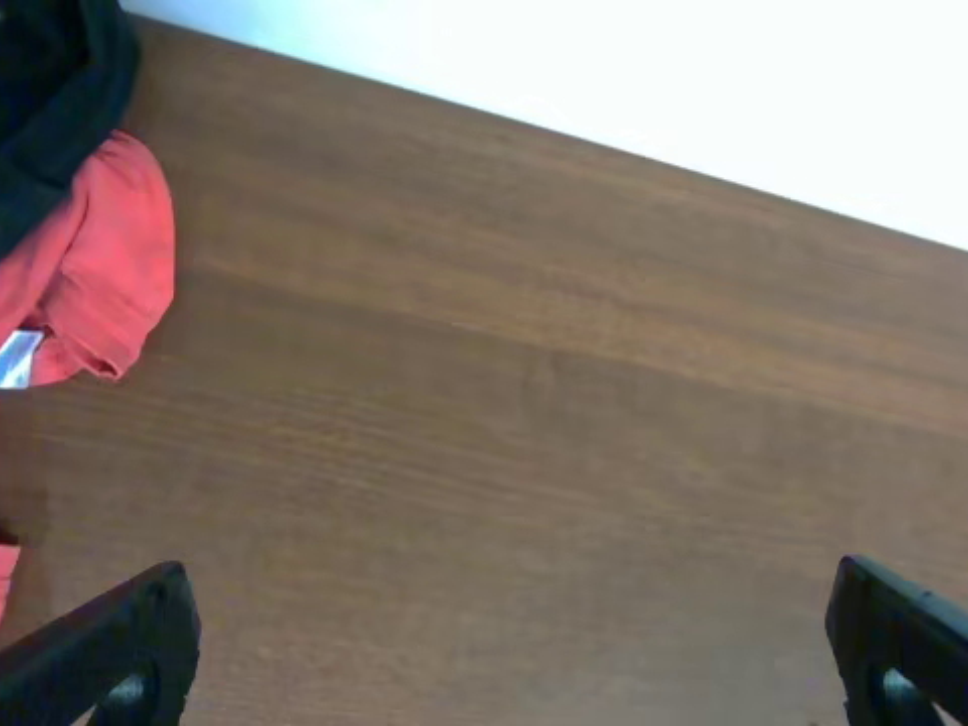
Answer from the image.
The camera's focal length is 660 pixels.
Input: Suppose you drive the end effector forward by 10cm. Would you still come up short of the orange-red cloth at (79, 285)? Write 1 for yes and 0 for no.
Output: 1
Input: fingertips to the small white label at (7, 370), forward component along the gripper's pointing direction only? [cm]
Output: 21.0cm
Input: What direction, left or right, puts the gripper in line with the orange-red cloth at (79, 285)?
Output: Left
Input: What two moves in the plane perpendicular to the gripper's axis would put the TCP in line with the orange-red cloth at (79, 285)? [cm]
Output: 21.1cm to the left and 3.1cm down
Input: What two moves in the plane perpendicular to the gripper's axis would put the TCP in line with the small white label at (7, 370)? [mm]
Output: 249mm to the left and 69mm down
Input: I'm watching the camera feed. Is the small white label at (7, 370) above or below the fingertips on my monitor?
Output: Above
